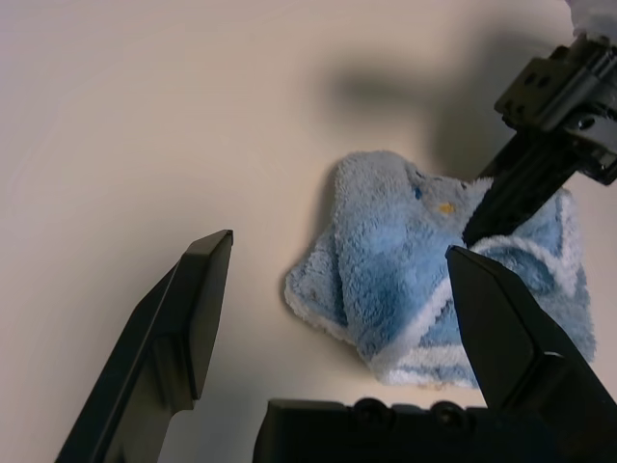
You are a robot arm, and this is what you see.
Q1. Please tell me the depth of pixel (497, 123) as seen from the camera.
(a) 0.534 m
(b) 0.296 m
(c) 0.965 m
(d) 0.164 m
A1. b

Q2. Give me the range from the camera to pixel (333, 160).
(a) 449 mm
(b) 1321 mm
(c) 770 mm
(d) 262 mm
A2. d

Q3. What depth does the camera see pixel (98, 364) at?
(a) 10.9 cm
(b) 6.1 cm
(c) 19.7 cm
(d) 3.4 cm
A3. c

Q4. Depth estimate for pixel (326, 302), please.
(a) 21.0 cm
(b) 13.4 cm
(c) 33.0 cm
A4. a

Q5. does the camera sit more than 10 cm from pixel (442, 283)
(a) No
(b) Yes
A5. b

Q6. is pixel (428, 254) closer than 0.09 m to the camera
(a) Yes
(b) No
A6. b

